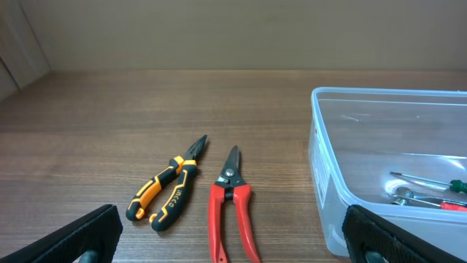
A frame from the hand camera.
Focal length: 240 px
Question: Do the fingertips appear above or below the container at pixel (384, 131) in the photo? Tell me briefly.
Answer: In the photo, the fingertips are below the container at pixel (384, 131).

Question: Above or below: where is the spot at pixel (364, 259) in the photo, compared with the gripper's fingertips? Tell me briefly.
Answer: The spot at pixel (364, 259) appears below the gripper's fingertips in the photo.

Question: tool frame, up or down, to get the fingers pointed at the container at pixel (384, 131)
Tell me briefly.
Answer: Move down.

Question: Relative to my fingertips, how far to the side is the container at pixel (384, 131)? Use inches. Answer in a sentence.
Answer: Centering the tool tip on the container calls for a sideways translation of 8.2 inches to the right.

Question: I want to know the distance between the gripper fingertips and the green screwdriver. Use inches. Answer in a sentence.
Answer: The green screwdriver is located 13.3 inches from the end effector's fingertips.

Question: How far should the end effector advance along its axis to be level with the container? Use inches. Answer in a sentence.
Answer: The approach depth from the fingertips to the container is about 8.7 inches.

